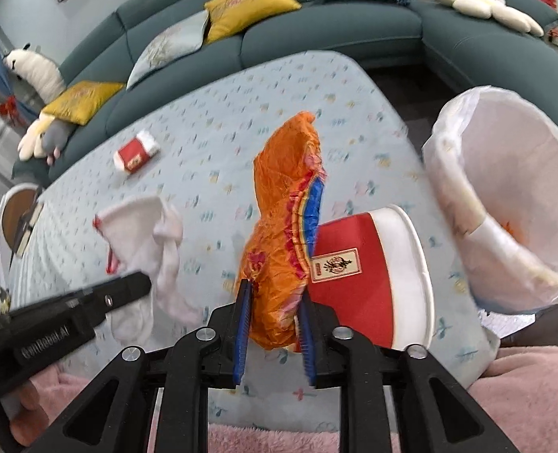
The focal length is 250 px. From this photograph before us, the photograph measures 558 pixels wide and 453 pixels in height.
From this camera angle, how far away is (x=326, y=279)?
0.380ft

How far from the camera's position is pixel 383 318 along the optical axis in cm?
10.1

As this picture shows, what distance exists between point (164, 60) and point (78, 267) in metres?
0.94

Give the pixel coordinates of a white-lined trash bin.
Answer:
(510, 197)

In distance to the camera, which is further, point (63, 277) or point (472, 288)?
point (63, 277)

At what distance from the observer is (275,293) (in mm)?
101

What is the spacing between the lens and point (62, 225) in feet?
1.35

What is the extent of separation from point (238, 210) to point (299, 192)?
14.9 cm

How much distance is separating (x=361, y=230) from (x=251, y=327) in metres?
0.07

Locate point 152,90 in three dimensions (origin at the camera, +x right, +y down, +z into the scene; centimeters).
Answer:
(-50.2, -54.9, 78.8)

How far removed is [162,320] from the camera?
214 mm

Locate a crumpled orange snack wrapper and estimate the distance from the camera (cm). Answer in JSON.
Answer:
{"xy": [286, 218], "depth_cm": 10.9}

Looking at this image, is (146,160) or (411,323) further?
(146,160)

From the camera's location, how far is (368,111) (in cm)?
26.6

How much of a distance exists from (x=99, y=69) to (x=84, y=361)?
5.706 feet

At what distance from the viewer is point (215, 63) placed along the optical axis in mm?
735

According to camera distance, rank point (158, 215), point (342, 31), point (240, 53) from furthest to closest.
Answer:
point (240, 53), point (342, 31), point (158, 215)

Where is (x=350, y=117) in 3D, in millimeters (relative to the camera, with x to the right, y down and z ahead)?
(87, -131, 270)

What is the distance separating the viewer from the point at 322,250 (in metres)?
0.12
